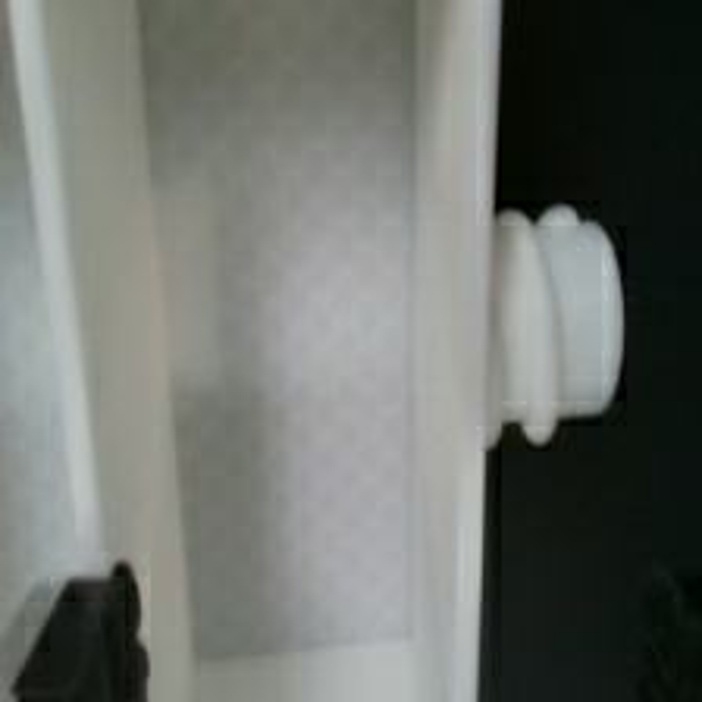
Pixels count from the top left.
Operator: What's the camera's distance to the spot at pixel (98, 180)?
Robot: Roughly 8 cm from the viewpoint.
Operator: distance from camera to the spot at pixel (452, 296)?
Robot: Maybe 8 cm.
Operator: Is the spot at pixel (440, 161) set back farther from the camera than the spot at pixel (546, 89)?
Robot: no
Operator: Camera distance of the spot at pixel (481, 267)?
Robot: Close to 7 cm.
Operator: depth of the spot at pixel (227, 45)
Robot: Close to 11 cm.
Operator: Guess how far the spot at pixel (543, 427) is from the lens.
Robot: Close to 9 cm.
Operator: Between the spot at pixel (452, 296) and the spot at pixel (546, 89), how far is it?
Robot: approx 5 cm
